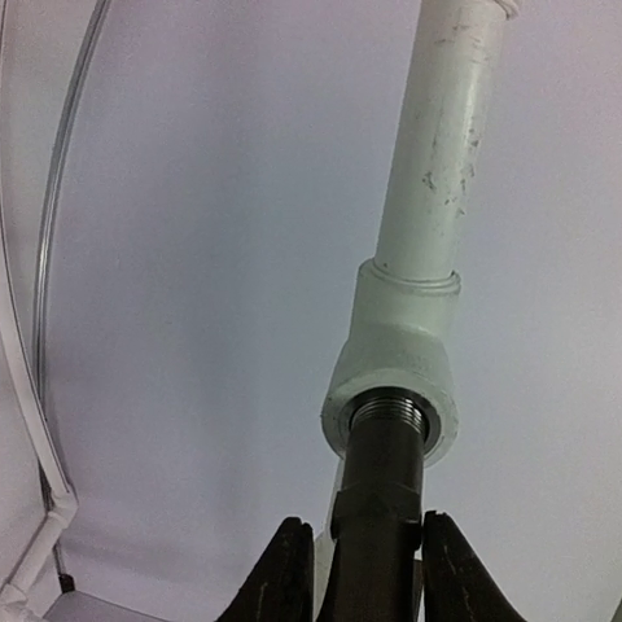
Distance from the claw tips to the black faucet at [375, 506] is estimated at 14 millimetres.
